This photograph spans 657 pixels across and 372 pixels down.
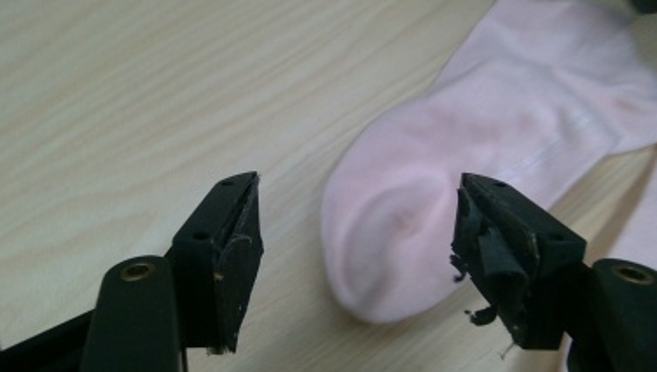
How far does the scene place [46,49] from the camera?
18.9 cm

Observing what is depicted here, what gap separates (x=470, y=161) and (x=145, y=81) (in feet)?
0.50

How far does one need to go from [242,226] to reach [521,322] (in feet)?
0.19

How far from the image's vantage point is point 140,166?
0.16 m

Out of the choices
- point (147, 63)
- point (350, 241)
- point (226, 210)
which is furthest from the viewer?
point (147, 63)

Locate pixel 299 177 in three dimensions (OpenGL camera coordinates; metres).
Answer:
(-0.012, 0.004, -0.158)

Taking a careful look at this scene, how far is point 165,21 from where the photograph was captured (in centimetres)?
19.5

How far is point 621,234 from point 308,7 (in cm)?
17.5

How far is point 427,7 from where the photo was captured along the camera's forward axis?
19.5 centimetres

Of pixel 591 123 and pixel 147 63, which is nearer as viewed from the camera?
pixel 591 123

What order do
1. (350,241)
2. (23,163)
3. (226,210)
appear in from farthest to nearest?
(23,163)
(350,241)
(226,210)

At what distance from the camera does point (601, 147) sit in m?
0.15

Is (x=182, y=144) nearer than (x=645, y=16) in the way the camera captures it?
Yes

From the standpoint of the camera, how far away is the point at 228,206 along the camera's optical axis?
80 mm

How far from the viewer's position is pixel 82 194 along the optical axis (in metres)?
0.16

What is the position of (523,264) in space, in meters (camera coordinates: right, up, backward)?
(0.037, -0.015, -0.073)

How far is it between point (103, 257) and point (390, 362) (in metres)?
0.12

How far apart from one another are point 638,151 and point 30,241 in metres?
0.25

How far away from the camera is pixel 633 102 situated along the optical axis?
17.0 centimetres

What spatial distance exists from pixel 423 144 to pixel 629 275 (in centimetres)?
9.6

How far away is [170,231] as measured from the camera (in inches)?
5.92

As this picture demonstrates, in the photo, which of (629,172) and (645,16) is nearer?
(629,172)

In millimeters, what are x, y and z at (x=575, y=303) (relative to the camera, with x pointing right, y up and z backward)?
(45, -21, -69)
